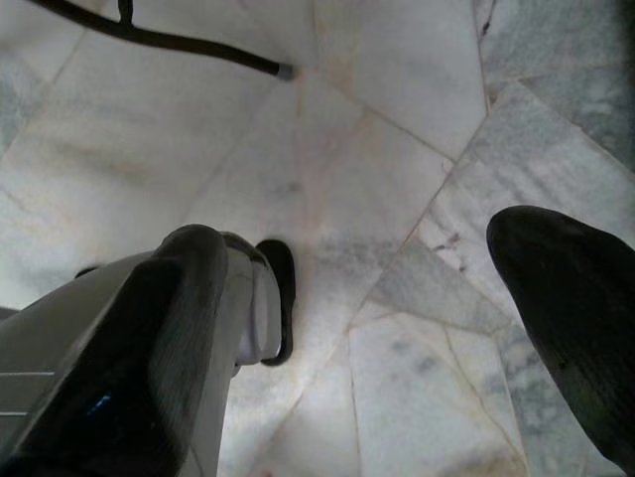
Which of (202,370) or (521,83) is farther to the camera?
(521,83)

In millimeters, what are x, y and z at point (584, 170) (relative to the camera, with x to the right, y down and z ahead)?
(419, -101, 625)

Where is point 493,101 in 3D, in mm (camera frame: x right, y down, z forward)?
(278, -210, 631)

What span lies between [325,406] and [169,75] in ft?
1.938

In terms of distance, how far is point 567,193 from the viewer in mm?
625

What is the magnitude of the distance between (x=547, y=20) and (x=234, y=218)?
58.8 cm

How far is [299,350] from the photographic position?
0.637 meters

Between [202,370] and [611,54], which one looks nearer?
[202,370]

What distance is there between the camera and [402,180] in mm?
632

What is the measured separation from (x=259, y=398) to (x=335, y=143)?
0.426 metres

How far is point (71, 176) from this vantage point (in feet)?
2.152

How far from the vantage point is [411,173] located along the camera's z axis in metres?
0.632

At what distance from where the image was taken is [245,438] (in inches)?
25.26

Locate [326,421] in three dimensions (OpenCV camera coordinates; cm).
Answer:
(1.3, 29.8, 63.3)

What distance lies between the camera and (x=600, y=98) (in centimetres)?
62.6

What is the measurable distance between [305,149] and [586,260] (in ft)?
1.930

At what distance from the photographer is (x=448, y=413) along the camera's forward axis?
625 mm

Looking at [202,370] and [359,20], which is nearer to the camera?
[202,370]

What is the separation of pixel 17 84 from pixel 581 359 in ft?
2.813

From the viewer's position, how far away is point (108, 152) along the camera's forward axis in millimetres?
651

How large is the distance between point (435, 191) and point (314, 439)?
17.29 inches
